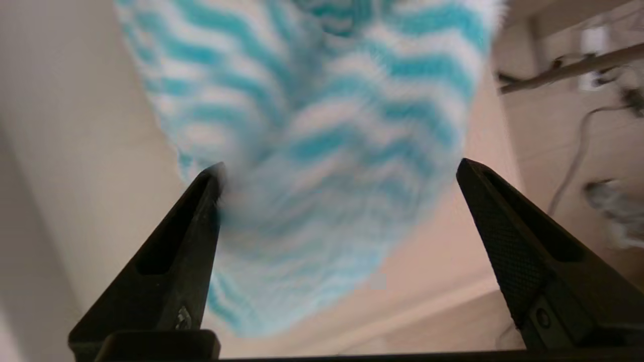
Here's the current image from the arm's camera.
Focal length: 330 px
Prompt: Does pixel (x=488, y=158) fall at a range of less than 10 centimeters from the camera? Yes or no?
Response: No

